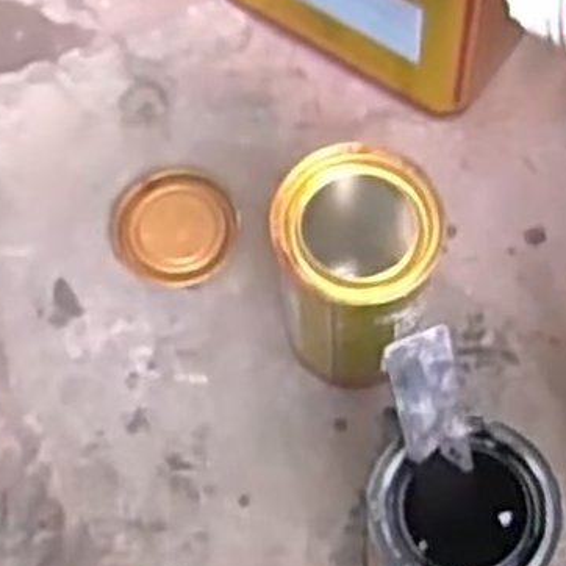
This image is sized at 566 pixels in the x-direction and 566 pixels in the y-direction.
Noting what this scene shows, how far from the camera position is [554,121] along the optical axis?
0.662 m

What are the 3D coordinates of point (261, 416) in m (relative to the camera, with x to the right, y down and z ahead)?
(-0.010, 0.067, 0.604)

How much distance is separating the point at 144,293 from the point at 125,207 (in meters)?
0.050

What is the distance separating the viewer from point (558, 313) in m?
0.618

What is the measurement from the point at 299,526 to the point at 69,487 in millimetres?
115

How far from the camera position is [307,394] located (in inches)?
23.72

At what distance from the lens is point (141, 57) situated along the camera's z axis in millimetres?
687

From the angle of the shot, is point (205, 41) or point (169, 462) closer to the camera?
point (169, 462)

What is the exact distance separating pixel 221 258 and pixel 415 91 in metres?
0.140

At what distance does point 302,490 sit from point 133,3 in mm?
305

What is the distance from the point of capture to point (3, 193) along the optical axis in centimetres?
66.2

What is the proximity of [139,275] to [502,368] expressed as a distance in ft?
0.633

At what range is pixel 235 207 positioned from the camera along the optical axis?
2.102 feet

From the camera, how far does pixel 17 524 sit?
0.599m

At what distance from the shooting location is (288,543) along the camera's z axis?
579mm

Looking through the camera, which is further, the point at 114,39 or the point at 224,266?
the point at 114,39

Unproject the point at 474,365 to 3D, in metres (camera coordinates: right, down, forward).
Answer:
(0.098, 0.042, 0.611)

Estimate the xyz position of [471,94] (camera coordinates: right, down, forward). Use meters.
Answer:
(0.102, -0.102, 0.646)

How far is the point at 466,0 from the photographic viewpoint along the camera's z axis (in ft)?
1.864

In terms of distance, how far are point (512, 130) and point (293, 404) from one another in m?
0.199
